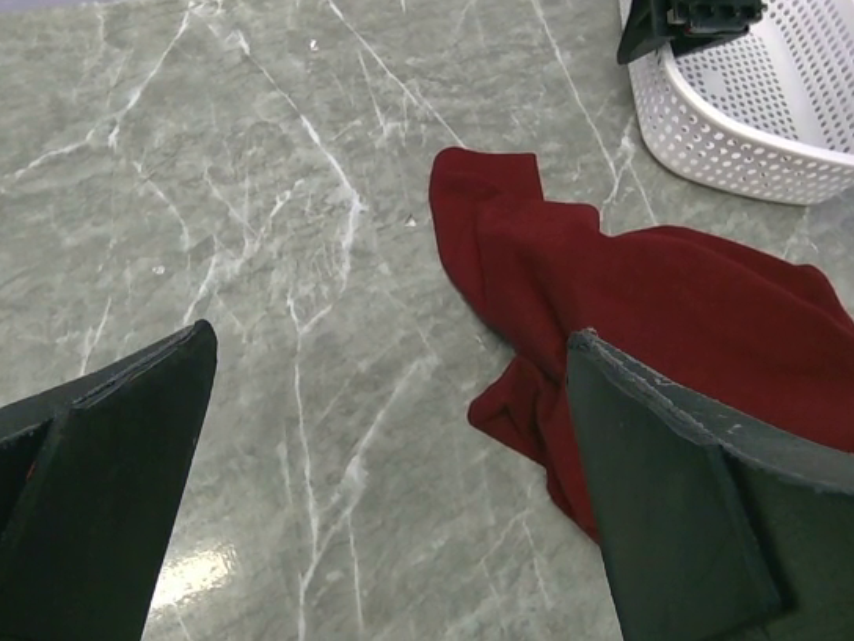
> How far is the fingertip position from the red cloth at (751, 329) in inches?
~11.2 inches
